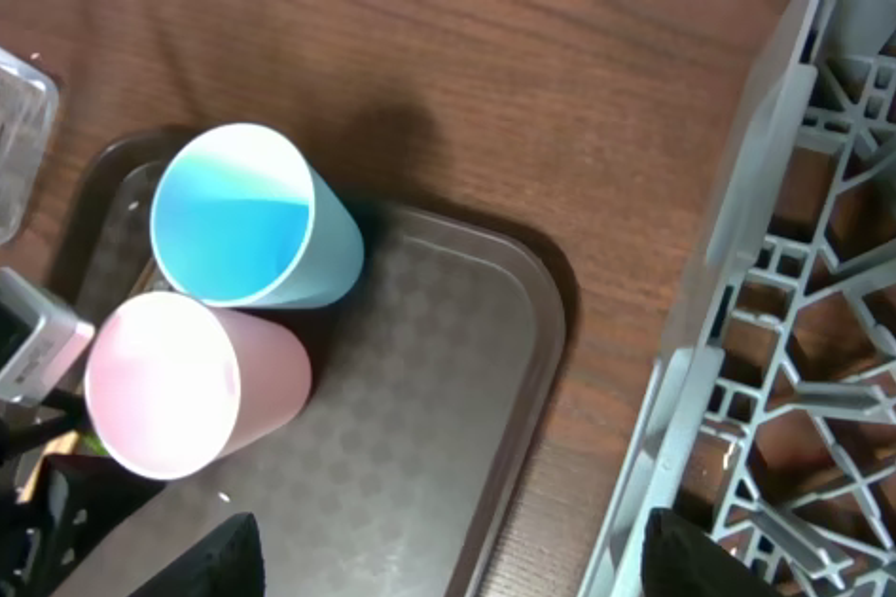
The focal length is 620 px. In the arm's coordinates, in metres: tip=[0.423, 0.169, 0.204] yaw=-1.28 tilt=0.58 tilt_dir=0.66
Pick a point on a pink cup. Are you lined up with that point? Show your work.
Pink cup: pixel (196, 370)
Where the gripper would land: (560, 458)
Gap right in the picture ~ -0.150 m
Gap up in the picture ~ 0.039 m
Picture right, in the arm's axes = (cos(yaw), sin(yaw)) = (cos(-1.28), sin(-1.28)) = (0.287, -0.958)
Picture up, in the arm's axes = (-sin(yaw), cos(yaw)) = (0.958, 0.287)
Move = gap right * picture right + gap up * picture up = -0.150 * (0.287, -0.958) + 0.039 * (0.958, 0.287) = (-0.006, 0.155) m
Goal = tip + move = (0.423, 0.169) + (-0.006, 0.155) = (0.417, 0.324) m
Distance to move = sqrt((-0.006)**2 + 0.155**2) = 0.155 m
Lined up (within 0.02 m)? 0.155 >= 0.02, so no
